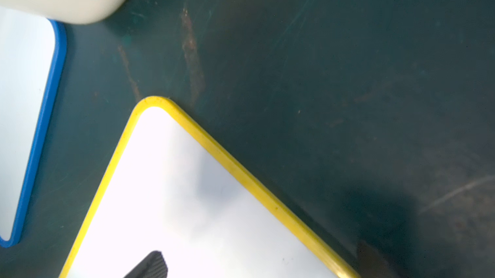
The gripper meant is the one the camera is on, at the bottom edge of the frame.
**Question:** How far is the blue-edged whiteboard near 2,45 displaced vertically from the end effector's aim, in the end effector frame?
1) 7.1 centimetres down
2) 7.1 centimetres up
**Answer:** 2

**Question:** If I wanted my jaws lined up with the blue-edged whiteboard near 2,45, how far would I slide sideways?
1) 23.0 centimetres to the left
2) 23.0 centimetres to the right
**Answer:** 1

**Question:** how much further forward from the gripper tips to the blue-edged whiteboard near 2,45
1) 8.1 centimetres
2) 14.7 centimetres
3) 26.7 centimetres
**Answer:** 2

